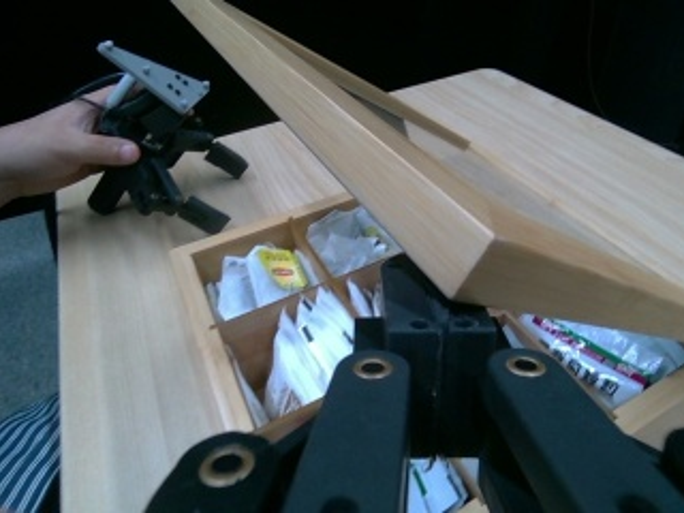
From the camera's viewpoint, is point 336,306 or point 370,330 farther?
point 336,306

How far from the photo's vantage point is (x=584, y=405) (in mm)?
59

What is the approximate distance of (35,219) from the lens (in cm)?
163.2

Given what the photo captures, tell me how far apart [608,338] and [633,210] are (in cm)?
24.8

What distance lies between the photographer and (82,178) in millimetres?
435

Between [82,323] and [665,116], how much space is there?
1.725 meters

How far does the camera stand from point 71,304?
384 millimetres

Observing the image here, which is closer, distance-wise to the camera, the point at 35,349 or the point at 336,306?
the point at 336,306

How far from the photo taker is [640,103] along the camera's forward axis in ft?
4.812

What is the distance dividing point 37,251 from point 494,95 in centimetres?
146.1

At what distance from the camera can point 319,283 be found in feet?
0.954

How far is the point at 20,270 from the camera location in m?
1.440

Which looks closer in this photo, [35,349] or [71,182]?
[71,182]

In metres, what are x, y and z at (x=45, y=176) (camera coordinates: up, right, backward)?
(0.066, -0.242, -0.401)

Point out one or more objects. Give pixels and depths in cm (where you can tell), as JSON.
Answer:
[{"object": "lid", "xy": [409, 201]}, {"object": "tea bags", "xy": [276, 276], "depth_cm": 29.2}]

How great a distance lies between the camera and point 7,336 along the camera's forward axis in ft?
4.081

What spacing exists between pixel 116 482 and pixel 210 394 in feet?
0.221

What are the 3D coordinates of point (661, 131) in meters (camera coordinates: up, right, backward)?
(0.420, 1.071, -1.464)
